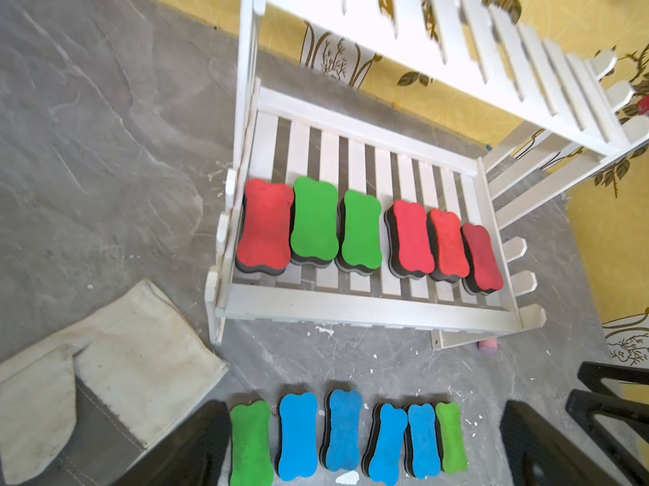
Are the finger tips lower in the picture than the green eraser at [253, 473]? No.
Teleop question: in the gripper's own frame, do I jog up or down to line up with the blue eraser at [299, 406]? Go down.
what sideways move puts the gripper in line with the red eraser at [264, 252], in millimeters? Maybe 69 mm to the left.
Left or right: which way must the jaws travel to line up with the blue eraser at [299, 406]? My answer: left.
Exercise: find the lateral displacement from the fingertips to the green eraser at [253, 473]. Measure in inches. 3.9 in to the left or so.
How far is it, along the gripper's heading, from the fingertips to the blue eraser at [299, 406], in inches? About 5.6 in.
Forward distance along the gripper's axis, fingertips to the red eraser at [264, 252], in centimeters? Around 12.6 cm to go.
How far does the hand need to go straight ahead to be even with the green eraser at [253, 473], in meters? Roughly 0.090 m.
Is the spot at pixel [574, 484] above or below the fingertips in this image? The spot at pixel [574, 484] appears below the fingertips in the image.
